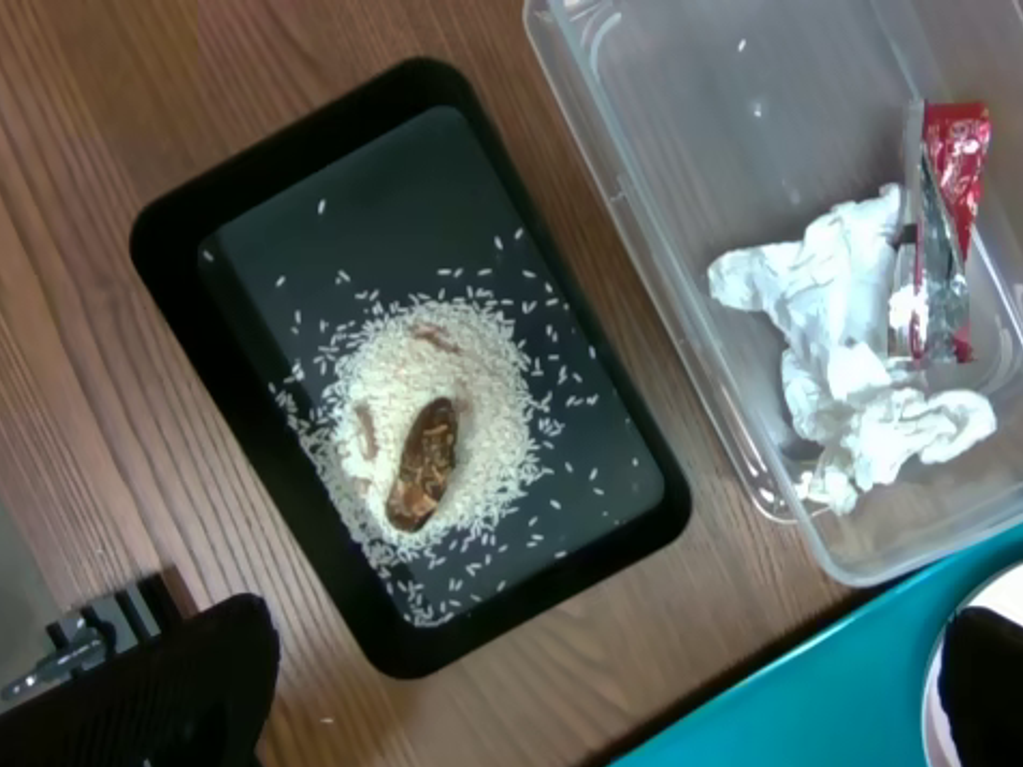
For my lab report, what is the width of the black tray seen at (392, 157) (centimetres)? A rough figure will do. 19 cm.
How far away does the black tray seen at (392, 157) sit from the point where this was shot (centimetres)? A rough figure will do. 37 cm.
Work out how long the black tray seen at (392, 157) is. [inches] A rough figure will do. 11 in.
